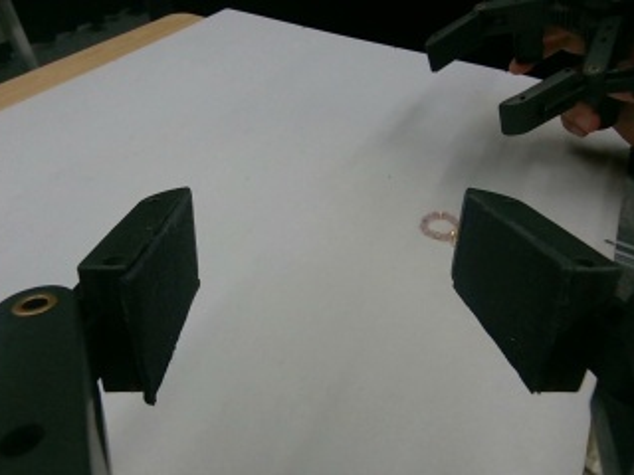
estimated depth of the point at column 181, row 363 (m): 0.22
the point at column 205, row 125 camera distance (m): 0.39
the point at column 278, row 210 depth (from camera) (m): 0.31
